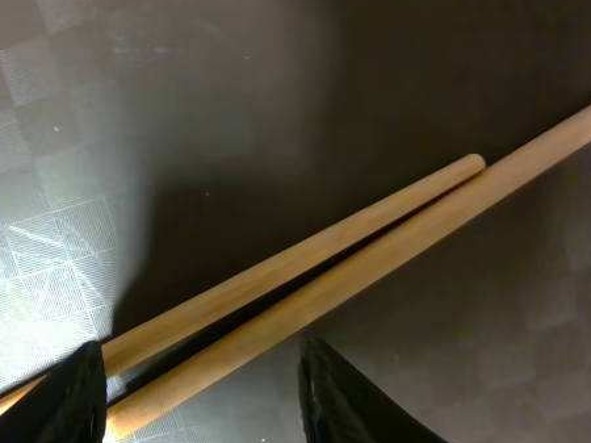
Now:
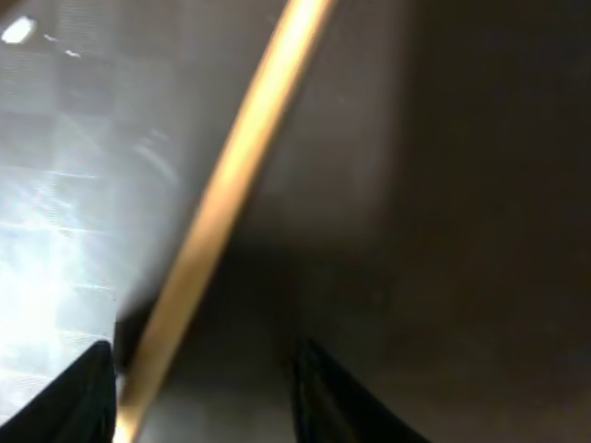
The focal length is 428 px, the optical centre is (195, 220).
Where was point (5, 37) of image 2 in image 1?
out of view
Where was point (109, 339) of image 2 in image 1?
on the gripper
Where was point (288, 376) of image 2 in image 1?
on the gripper
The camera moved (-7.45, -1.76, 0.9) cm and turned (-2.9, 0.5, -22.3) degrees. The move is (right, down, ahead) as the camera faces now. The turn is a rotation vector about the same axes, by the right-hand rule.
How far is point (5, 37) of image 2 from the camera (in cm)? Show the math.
Match in image 1: out of view, so can't triangulate
Depth: about 9.0 cm
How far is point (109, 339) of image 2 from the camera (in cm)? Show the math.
Match in image 1: it moves with the camera, so can't triangulate
Depth: about 10.2 cm
